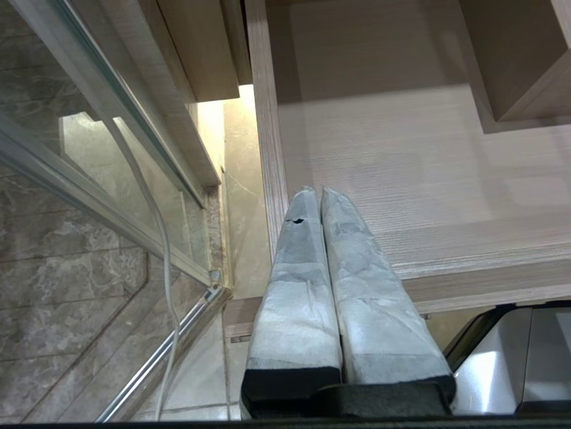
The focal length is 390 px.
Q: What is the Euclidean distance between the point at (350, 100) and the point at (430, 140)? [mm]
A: I get 101 millimeters.
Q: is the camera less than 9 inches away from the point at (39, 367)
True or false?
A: false
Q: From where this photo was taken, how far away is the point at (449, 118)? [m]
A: Depth: 0.435 meters.
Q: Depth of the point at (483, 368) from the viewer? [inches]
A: About 14.5 inches from the camera.
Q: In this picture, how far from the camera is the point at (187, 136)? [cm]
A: Estimated at 48.9 centimeters.
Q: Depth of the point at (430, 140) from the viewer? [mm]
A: I'd estimate 427 millimeters.
